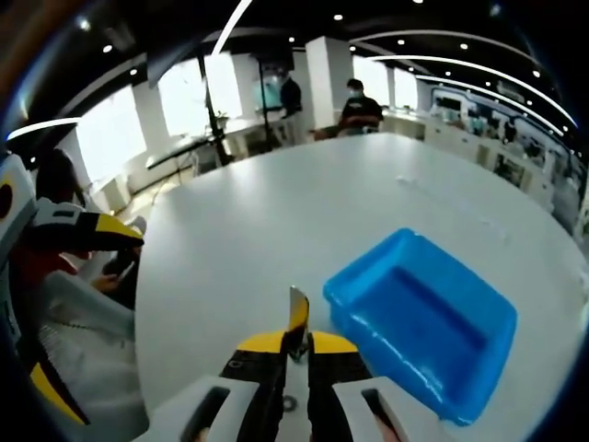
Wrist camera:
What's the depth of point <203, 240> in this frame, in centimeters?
29.8 centimeters
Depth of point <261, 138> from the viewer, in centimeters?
227.8 centimeters
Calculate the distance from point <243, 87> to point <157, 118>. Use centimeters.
189.9 centimeters
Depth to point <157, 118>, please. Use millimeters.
2629 millimeters
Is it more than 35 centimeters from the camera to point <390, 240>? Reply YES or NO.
NO
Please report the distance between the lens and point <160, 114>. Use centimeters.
261.6 centimeters
